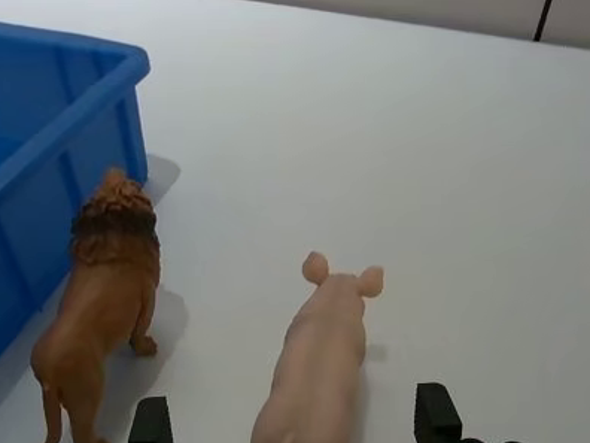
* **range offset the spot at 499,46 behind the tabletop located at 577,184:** 125 millimeters
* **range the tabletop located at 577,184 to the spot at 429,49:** 171 millimeters
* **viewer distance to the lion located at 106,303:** 204 millimeters
